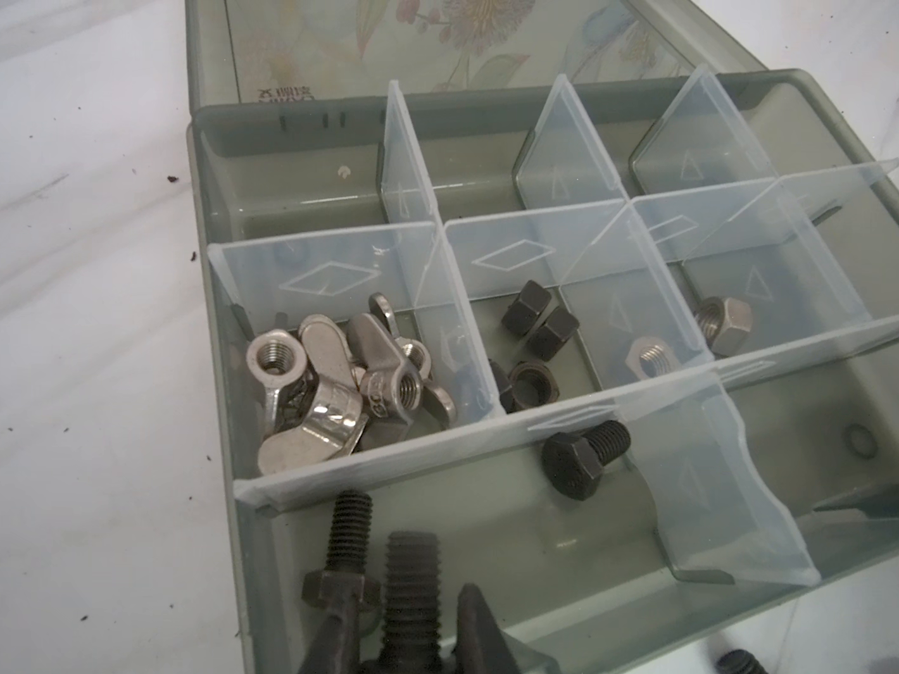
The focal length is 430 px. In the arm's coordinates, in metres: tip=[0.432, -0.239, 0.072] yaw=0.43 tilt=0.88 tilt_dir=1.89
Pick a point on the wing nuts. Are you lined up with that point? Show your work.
Wing nuts: at (335, 387)
Where the gripper would land, going straight down: (406, 614)
Gap right in the picture ≈ -0.020 m
Gap up in the picture ≈ 0.060 m
Picture right, in the arm's axes = (cos(yaw), sin(yaw)) = (cos(0.43), sin(0.43)) = (0.909, 0.417)
Picture up, in the arm's axes = (-sin(yaw), cos(yaw)) = (-0.417, 0.909)
Move = gap right × picture right + gap up × picture up = -0.020 × (0.909, 0.417) + 0.060 × (-0.417, 0.909) = (-0.043, 0.046) m
New position = tip + move = (0.432, -0.239) + (-0.043, 0.046) = (0.389, -0.193) m
Distance to move = √((-0.043)² + 0.046²) = 0.063 m
Lined up (within 0.02 m)? 0.063 ≥ 0.02, so no
